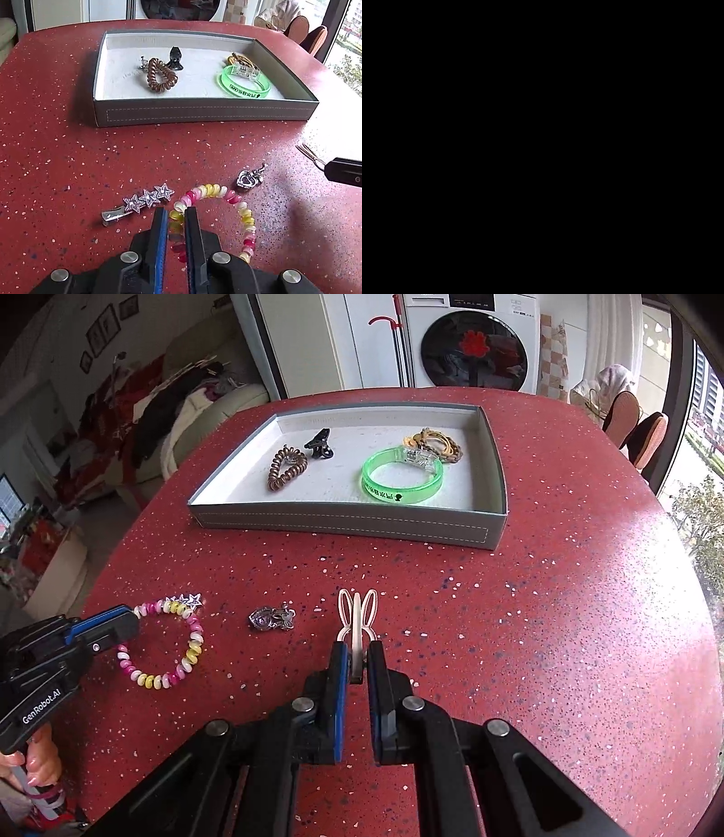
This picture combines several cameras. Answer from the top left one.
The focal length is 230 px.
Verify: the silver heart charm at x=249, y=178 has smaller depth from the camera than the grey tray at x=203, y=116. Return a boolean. true
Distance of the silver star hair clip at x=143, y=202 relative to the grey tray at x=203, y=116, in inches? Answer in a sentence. The real-world distance between the grey tray at x=203, y=116 and the silver star hair clip at x=143, y=202 is approximately 4.8 in.
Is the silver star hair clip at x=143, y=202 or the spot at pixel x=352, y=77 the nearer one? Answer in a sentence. Between the silver star hair clip at x=143, y=202 and the spot at pixel x=352, y=77, the one more in the foreground is the silver star hair clip at x=143, y=202.
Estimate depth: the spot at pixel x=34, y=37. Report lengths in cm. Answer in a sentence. In this image, the depth of the spot at pixel x=34, y=37 is roughly 40.0 cm.
